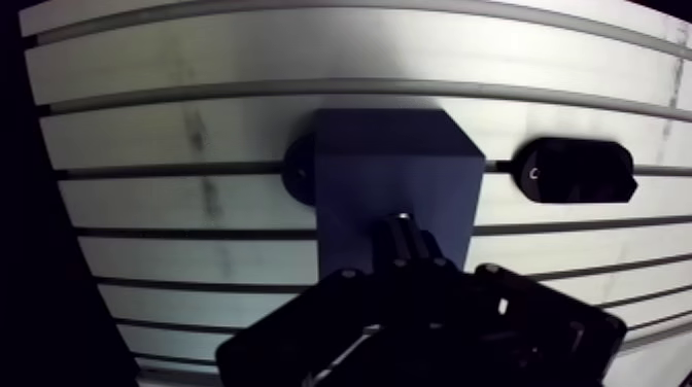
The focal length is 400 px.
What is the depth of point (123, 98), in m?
0.223
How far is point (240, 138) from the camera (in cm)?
23.1
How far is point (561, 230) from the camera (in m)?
0.270
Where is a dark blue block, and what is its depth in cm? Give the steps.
Pixel: (400, 163)
Edges: (315, 193), (479, 185)
Size in pixels = sqrt((479 - 315)^2 + (193 - 185)^2) = 164 px
True size ≈ 7.3 cm
Distance from the camera = focal length * true size / size in pixels = 400 * 7.3 / 164 = 17.8 cm
